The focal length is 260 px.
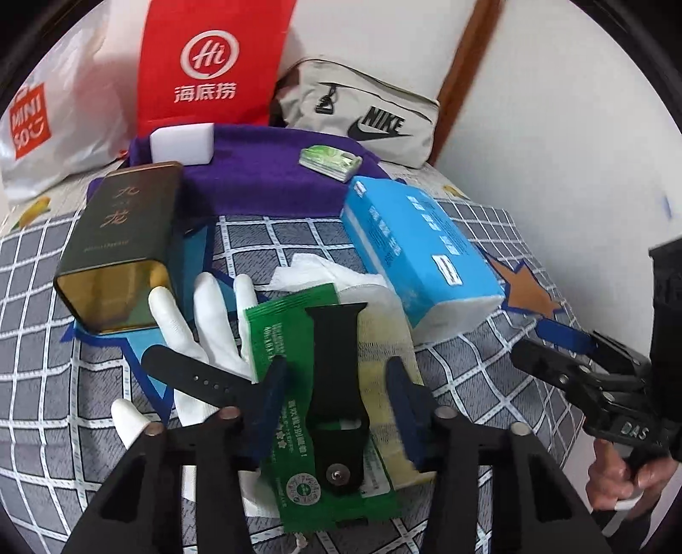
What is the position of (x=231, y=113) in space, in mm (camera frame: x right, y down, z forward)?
(-167, -289, 317)

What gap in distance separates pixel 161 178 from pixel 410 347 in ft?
0.663

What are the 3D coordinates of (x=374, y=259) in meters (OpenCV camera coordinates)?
(0.032, -0.031, 0.217)

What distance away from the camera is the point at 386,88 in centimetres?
37.9

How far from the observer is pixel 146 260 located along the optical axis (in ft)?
0.343

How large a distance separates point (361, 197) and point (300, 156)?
185 mm

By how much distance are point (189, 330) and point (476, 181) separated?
73.6 centimetres

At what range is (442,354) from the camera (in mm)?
191

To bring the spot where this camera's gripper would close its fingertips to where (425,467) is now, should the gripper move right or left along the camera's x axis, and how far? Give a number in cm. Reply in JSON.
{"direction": "right", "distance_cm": 2.6}

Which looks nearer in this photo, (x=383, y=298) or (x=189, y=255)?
(x=383, y=298)

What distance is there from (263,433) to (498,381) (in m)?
0.204

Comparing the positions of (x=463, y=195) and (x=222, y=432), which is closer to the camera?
(x=222, y=432)

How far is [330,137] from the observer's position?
14.89 inches

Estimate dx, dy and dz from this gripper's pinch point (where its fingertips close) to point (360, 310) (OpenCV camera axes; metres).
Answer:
(0.012, -0.027, 0.002)

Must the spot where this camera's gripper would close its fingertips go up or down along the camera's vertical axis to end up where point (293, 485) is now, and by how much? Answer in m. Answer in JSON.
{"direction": "down", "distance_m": 0.044}

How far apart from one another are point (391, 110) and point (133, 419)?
1.800 ft

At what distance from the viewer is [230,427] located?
6.8cm

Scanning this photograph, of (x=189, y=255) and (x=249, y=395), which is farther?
(x=189, y=255)

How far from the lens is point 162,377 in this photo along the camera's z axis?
0.114 meters

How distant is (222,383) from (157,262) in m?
0.071

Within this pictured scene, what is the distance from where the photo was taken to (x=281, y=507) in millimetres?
84

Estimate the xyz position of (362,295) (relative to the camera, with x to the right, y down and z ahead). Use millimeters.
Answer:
(14, 0, 141)

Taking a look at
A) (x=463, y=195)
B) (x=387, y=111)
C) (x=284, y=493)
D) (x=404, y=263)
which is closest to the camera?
(x=284, y=493)

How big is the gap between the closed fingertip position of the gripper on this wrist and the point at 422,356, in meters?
0.085

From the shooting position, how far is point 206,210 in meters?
0.212

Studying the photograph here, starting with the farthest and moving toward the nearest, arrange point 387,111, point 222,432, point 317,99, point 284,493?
1. point 387,111
2. point 317,99
3. point 284,493
4. point 222,432

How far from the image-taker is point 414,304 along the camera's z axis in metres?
0.166
